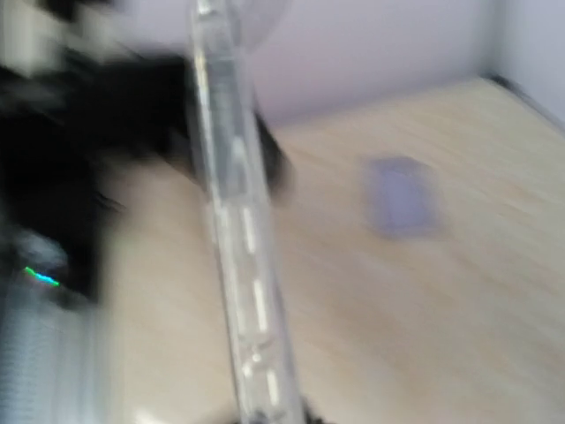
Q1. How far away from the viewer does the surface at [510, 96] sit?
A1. 0.718 m or so.

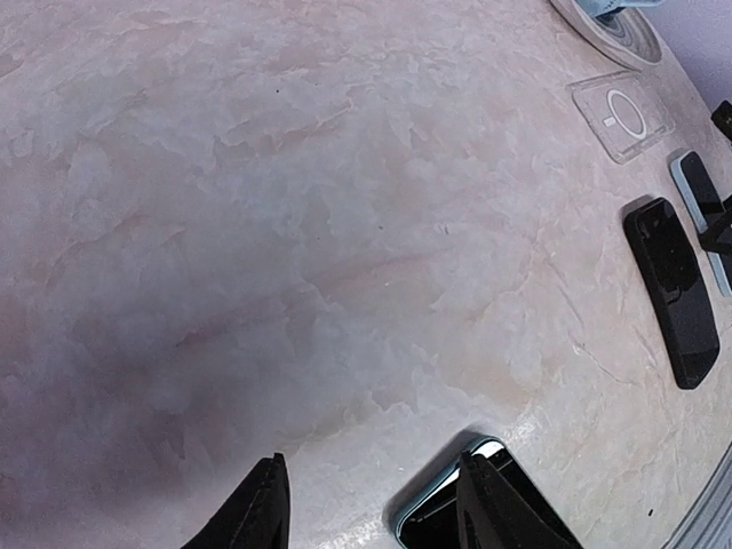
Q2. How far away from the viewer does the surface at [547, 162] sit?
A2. 0.252 m or so.

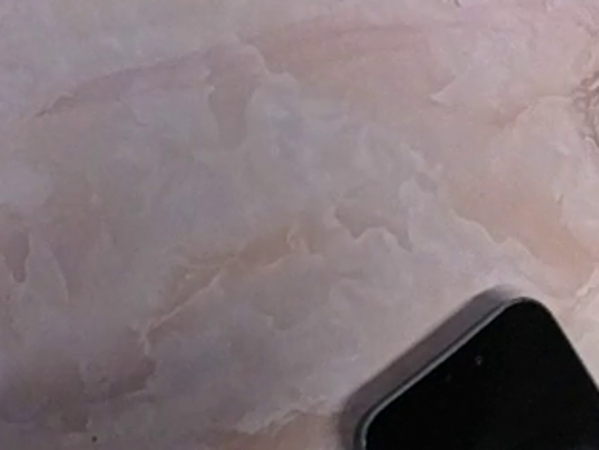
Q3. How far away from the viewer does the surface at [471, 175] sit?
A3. 0.209 m or so.

